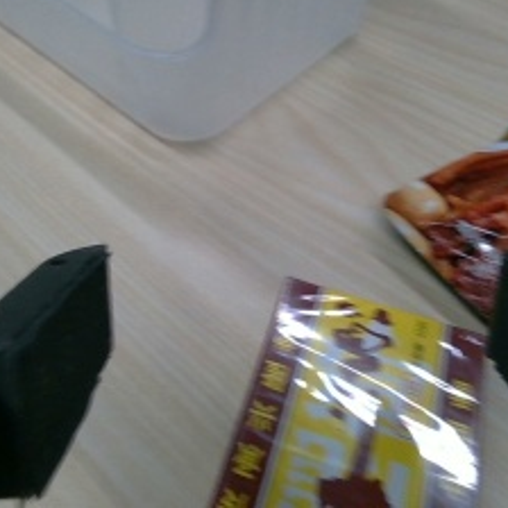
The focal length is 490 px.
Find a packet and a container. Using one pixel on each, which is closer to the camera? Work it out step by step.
Packet: pixel (357, 429), depth ≈ 13.4 cm
Container: pixel (207, 53), depth ≈ 16.0 cm
Depths: 13.4 < 16.0
Closer to the camera: packet
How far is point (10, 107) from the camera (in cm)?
21.7
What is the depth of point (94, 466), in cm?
13.7
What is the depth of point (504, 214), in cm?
17.4
